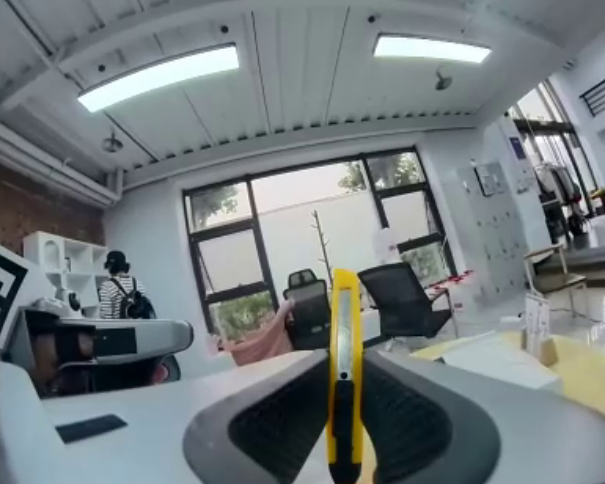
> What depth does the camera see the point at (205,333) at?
about 288.7 centimetres
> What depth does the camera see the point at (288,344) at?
about 221.0 centimetres
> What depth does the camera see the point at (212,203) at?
about 335.9 centimetres
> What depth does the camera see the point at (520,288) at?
about 234.7 centimetres
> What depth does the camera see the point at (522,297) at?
about 213.3 centimetres
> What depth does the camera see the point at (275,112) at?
about 260.5 centimetres
